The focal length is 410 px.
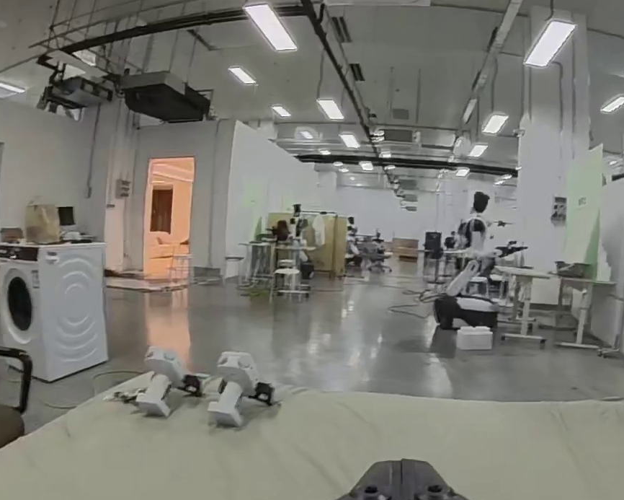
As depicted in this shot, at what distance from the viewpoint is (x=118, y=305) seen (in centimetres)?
509.9

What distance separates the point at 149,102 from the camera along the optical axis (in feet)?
22.800

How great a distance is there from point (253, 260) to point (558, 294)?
5.054 meters

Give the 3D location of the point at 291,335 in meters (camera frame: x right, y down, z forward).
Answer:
(-0.221, 0.852, 4.096)

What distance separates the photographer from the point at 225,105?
8087 millimetres

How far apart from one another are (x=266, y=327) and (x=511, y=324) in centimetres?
280.5

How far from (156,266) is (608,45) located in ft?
30.753

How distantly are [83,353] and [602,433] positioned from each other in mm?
2877

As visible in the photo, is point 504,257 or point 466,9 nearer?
point 504,257

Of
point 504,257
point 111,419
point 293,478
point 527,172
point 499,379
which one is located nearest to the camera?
point 293,478

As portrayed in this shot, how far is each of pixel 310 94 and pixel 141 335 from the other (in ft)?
20.399

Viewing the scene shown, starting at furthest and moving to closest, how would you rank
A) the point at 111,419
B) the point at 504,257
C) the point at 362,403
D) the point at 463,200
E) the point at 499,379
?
the point at 463,200
the point at 504,257
the point at 499,379
the point at 362,403
the point at 111,419

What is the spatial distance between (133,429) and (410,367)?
2.529 meters

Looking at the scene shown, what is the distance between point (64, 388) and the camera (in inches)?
85.53

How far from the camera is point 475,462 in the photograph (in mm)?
779

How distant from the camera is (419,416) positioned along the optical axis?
1048 mm

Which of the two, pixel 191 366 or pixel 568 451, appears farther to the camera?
pixel 191 366

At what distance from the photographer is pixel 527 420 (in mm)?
982

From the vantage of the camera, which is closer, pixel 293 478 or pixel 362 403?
pixel 293 478

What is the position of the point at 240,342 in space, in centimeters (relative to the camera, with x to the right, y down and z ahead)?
(-69.0, 84.6, 376.9)

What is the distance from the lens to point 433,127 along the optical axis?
26.966ft

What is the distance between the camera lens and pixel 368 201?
805.0 cm

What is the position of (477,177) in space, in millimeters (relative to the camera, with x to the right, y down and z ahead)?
(3188, -1474, 7514)
